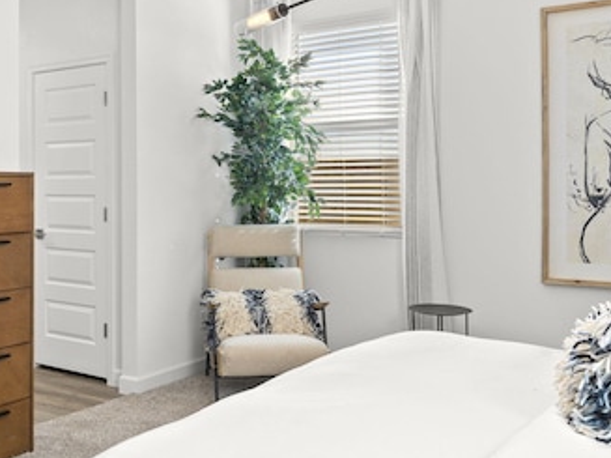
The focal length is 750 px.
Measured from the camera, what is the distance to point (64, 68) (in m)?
4.74

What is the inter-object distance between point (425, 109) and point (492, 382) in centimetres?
265

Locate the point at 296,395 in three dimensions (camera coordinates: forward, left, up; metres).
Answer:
(1.95, 0.03, -0.42)

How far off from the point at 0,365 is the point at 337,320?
8.02 ft

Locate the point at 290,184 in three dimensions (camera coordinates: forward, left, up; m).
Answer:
(4.75, 0.10, 0.29)

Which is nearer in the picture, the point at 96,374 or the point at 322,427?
the point at 322,427

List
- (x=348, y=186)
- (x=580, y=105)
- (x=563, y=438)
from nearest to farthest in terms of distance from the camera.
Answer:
(x=563, y=438) < (x=580, y=105) < (x=348, y=186)

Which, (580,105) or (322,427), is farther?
(580,105)

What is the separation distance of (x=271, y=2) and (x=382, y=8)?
2.51ft

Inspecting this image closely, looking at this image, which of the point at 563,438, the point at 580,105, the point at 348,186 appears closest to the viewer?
the point at 563,438

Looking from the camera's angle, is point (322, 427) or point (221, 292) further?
point (221, 292)

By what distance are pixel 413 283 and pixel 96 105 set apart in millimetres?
2259

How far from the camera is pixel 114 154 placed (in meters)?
4.56

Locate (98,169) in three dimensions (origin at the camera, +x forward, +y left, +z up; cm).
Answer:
(466, 133, 38)

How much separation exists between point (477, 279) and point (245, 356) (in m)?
1.43

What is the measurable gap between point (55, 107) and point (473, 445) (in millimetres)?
3999

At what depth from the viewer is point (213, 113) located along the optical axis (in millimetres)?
4929

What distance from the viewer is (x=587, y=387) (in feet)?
5.32

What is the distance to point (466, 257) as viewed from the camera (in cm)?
452

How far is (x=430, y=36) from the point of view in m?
4.48

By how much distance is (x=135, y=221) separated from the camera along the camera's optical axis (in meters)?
4.36

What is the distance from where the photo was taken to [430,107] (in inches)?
178

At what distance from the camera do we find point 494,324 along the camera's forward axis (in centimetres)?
446
